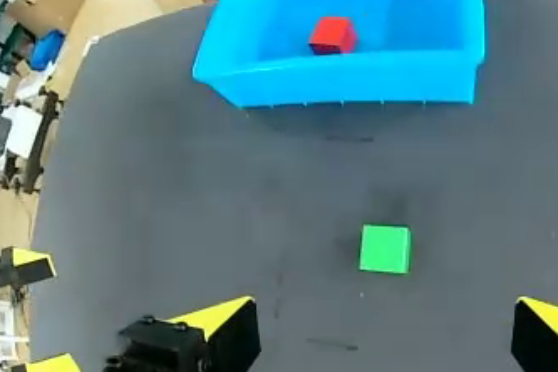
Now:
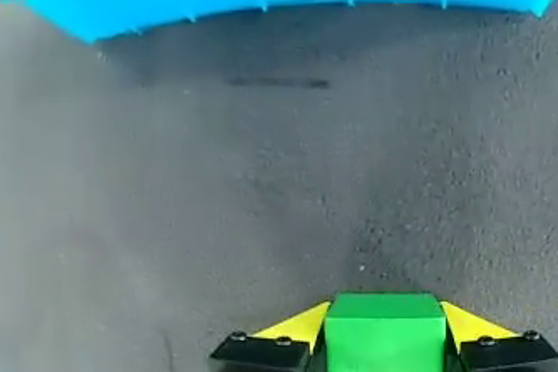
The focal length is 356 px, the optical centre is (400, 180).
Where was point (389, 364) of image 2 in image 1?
[389, 249]
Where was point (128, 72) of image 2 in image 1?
[265, 126]
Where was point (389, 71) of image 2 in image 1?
[399, 134]
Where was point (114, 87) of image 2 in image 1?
[256, 133]
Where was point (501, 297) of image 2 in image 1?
[447, 236]
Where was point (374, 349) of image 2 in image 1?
[383, 242]
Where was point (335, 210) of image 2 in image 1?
[373, 194]
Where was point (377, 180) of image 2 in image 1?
[392, 181]
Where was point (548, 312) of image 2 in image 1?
[472, 246]
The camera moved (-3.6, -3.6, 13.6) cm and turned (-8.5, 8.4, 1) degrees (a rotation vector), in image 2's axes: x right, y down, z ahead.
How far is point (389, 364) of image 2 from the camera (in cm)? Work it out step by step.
Same point in image 1: (389, 249)
Lens distortion: too large to triangulate
Depth ≈ 8.2 cm
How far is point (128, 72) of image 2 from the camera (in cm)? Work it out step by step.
Same point in image 1: (265, 126)
Lens distortion: too large to triangulate
Depth ≈ 11.5 cm
